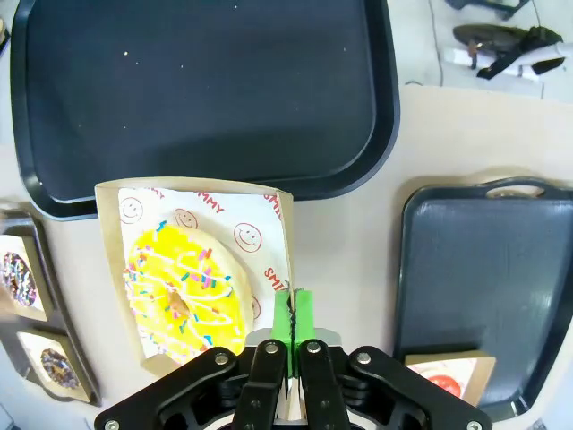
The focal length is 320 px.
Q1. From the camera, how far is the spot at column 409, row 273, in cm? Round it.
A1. That's 35 cm.

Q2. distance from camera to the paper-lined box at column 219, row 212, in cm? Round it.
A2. The paper-lined box at column 219, row 212 sits about 16 cm away.

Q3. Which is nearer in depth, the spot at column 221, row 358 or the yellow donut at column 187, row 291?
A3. The spot at column 221, row 358 is nearer.

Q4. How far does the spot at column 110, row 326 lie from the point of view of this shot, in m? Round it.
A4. 0.43 m from the camera.

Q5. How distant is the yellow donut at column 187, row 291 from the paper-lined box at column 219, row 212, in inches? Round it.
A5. 2 in or so.

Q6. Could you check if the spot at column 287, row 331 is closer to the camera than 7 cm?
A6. Nope.

